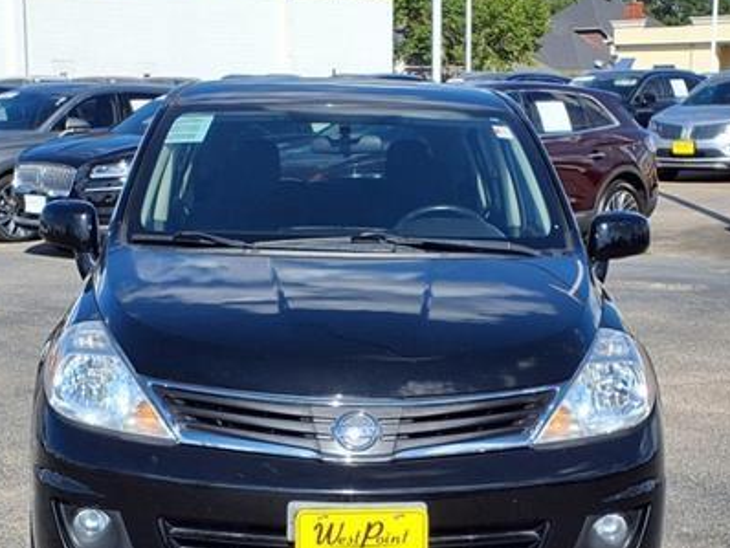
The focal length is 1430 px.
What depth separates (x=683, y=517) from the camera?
5.57 meters

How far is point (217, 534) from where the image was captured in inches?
147

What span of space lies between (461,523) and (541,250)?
150 centimetres

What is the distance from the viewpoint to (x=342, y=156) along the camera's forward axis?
5383 millimetres

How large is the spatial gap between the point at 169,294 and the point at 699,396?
4.13m

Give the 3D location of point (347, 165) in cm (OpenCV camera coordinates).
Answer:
(-7, -40, 536)

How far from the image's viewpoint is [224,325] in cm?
404

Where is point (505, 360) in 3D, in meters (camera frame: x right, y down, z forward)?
(0.39, 0.24, 3.94)

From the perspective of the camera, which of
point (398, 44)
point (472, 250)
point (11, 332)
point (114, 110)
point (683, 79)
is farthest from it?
point (398, 44)

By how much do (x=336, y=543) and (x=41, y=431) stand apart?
929mm

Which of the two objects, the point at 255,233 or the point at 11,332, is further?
the point at 11,332

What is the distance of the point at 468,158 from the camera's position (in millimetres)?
5444

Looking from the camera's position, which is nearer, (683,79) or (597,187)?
(597,187)

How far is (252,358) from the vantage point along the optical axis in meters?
3.86

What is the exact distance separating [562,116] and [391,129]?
31.1ft

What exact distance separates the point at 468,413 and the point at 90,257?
2.46 metres

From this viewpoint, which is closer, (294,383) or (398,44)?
(294,383)

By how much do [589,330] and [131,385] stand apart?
1354mm

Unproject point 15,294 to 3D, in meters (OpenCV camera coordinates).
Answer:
(-2.73, 0.16, 11.15)

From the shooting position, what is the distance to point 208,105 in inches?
218

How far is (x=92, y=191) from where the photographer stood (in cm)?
1317

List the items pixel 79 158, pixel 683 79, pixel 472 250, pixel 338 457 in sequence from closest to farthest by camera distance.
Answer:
pixel 338 457 → pixel 472 250 → pixel 79 158 → pixel 683 79

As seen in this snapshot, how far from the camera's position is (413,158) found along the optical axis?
5384 millimetres
